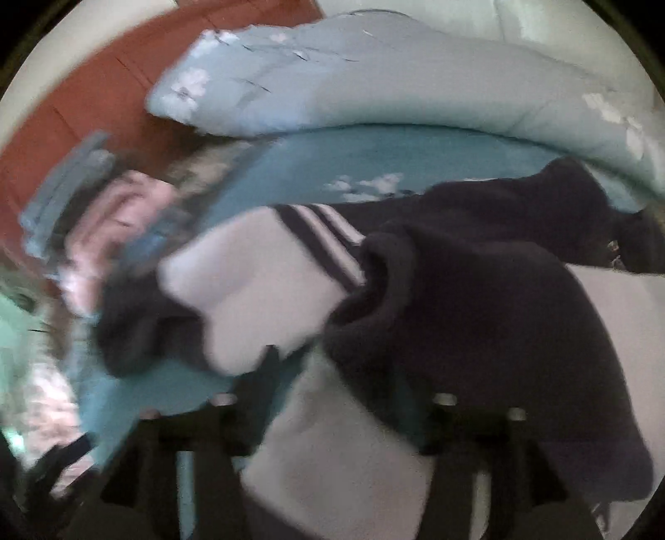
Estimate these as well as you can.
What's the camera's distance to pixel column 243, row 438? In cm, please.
about 6.7 centimeters

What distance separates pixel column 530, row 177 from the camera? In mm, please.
about 141 millimeters

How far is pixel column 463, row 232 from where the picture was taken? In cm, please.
about 16.3 centimeters

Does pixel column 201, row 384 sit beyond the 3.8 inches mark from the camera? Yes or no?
yes

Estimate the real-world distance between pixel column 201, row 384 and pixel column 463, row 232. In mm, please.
about 239 millimeters

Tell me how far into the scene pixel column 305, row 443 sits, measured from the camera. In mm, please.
about 117 millimeters

